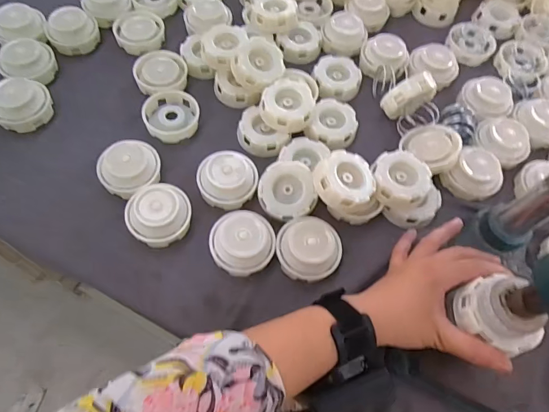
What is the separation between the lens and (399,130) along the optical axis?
1.700 ft

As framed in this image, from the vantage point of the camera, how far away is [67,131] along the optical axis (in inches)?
19.71

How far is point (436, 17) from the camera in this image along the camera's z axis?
0.625 m

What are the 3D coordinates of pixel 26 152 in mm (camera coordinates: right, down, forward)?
(-313, -67, 482)

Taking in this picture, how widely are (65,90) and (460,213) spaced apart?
524 millimetres

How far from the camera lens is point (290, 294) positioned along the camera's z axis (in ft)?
1.353

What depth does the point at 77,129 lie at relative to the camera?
501 millimetres

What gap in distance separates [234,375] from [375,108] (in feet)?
1.310

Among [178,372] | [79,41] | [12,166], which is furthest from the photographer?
[79,41]

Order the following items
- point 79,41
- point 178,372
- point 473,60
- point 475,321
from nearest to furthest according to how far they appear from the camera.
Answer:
point 178,372
point 475,321
point 79,41
point 473,60

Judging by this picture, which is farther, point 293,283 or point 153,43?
point 153,43

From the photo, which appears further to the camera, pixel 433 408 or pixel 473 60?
pixel 473 60

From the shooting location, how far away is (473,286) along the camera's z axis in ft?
1.123

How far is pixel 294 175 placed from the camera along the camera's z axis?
1.409 ft

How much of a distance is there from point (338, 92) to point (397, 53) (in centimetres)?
9.7

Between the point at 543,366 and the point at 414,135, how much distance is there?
0.272 meters

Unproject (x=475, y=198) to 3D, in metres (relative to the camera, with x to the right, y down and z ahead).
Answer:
(0.236, -0.009, 0.475)

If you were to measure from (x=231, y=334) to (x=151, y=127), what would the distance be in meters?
0.296

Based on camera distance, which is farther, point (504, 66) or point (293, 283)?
point (504, 66)

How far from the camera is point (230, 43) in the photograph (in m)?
0.526

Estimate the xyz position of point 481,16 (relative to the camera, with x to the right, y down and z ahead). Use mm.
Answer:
(324, -297, 634)

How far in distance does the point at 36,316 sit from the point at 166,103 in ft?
5.212

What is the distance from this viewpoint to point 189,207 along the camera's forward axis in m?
0.424
